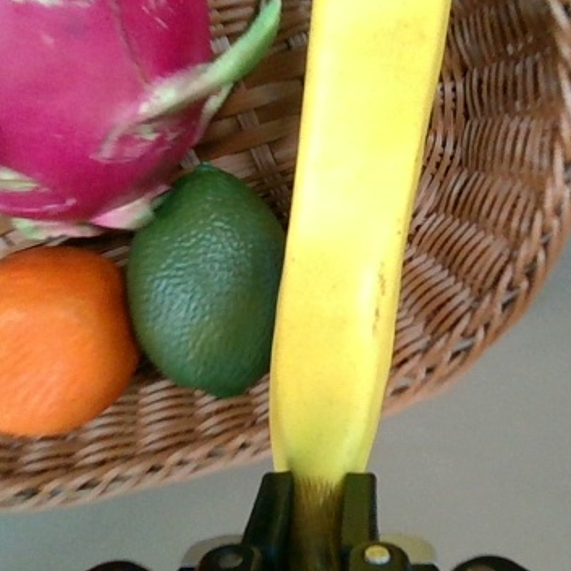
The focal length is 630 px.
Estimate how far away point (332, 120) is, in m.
0.153
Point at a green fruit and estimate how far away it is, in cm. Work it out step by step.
Pixel: (206, 261)
Opposite edges: (188, 387), (217, 168)
Size in pixels = sqrt((217 - 188)^2 + (387 - 168)^2) = 221 px
Actual size ≈ 8.1 cm
Depth = focal length * actual size / size in pixels = 630 * 8.1 / 221 = 23.1 cm
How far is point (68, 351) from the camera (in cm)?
21.6
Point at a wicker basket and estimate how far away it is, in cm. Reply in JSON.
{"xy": [515, 122], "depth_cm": 23.6}
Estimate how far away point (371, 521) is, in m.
0.133
